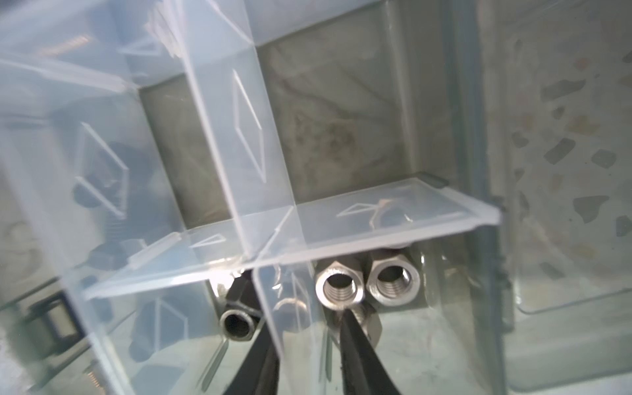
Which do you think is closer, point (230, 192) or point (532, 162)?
point (230, 192)

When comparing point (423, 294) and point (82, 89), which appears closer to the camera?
point (82, 89)

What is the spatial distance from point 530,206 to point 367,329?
0.093 meters

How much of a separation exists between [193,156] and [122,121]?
0.031m

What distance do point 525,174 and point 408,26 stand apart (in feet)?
0.264

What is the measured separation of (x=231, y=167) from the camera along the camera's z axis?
6.1 cm

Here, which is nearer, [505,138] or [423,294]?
[505,138]

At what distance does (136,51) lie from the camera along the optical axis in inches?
3.12

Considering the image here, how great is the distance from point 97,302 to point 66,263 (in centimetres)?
1.6

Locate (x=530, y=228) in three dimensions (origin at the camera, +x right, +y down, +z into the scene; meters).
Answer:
(0.104, 0.014, 0.105)

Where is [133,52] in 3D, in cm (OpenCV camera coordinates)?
(-6.4, -4.8, 7.9)

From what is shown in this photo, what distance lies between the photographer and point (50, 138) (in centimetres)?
7.4

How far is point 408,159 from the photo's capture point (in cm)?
10.4

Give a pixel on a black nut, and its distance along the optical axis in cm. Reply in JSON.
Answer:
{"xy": [239, 322], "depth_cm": 12.6}

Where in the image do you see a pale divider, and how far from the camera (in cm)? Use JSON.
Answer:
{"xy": [269, 307], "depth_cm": 6.5}

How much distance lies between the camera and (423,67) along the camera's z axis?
94mm

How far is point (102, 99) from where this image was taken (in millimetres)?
93

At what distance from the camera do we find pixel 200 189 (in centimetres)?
12.0

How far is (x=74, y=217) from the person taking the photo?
0.248 feet
